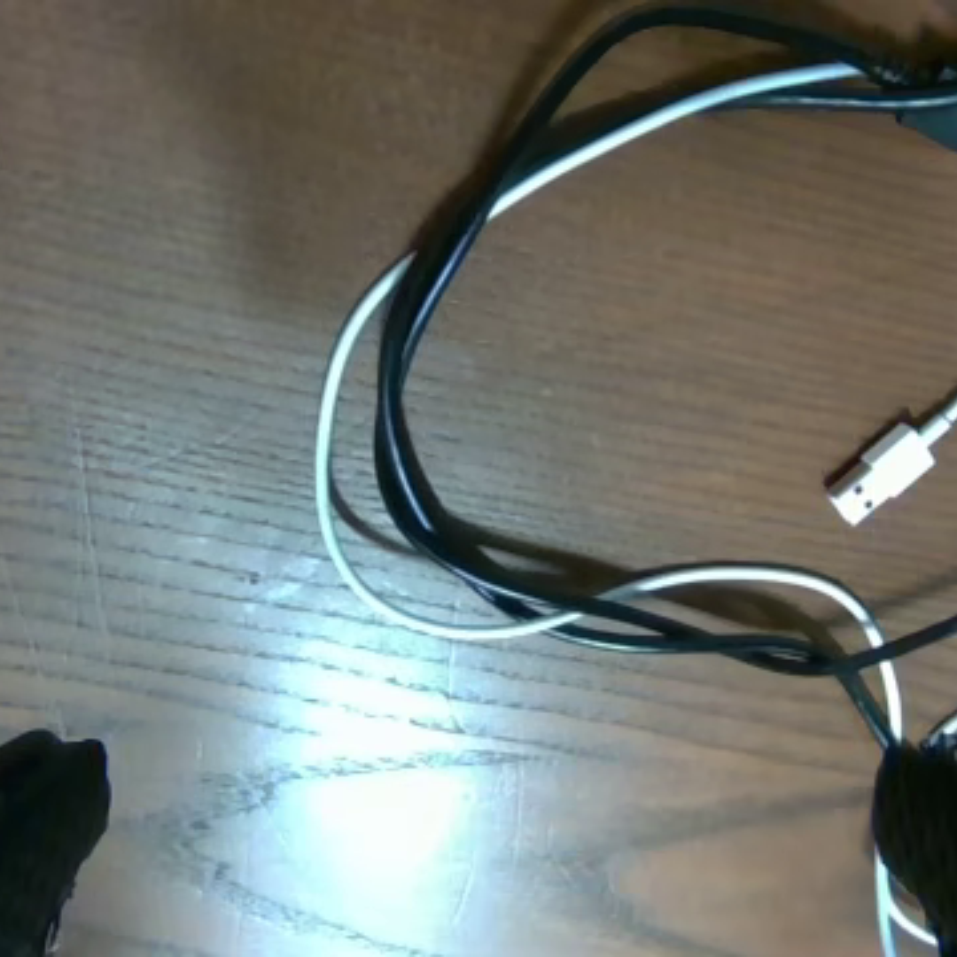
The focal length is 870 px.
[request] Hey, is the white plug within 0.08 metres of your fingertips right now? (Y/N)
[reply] N
